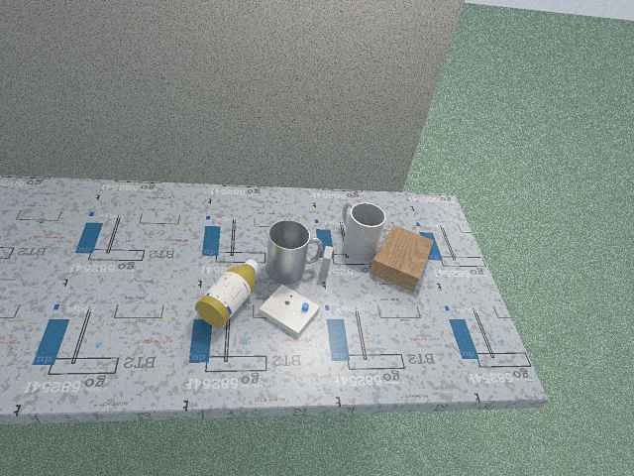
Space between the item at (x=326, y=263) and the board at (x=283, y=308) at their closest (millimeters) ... 69
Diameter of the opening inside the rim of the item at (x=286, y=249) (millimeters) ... 71
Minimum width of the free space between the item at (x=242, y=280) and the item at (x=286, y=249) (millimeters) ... 18
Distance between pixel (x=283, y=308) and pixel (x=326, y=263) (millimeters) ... 119
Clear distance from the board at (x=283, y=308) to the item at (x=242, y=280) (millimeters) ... 28
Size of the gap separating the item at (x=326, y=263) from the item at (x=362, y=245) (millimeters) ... 48
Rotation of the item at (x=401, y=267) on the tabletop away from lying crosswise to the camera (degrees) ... 65
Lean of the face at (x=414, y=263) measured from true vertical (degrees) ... 76
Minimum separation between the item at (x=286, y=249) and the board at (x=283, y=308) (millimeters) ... 9
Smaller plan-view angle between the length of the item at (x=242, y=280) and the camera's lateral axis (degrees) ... 62
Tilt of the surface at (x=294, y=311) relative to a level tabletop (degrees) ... 0
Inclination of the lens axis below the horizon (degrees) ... 45
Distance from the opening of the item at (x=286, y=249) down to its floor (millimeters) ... 90
